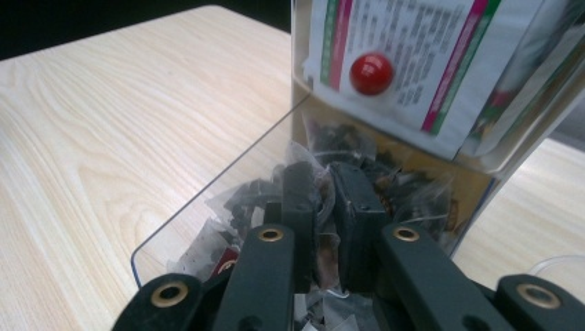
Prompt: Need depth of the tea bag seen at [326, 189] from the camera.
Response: About 9.9 centimeters

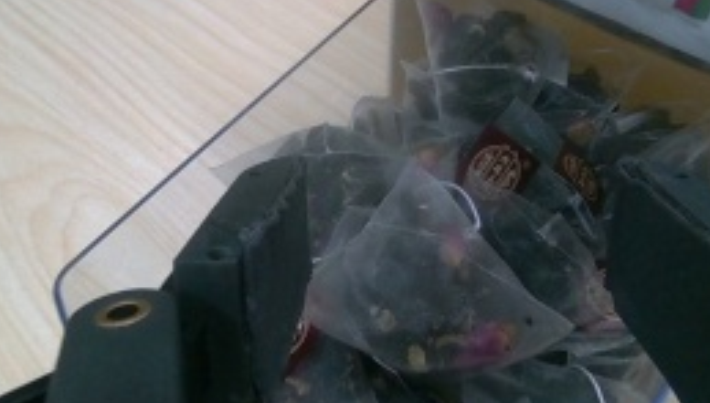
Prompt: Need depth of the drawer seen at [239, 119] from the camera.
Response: About 15.9 centimeters

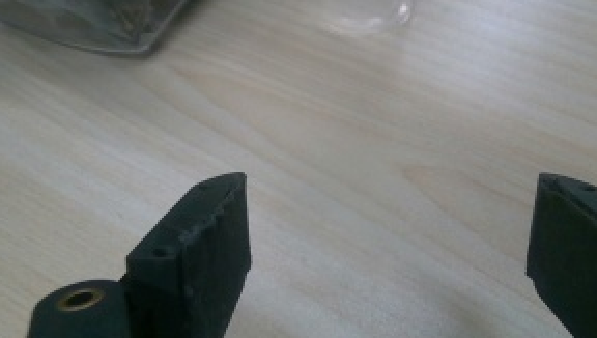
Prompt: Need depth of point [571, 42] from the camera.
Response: About 17.7 centimeters

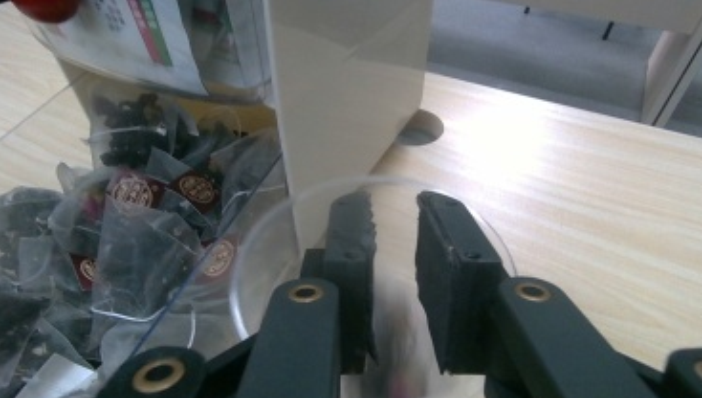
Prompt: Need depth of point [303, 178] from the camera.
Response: About 16.9 centimeters

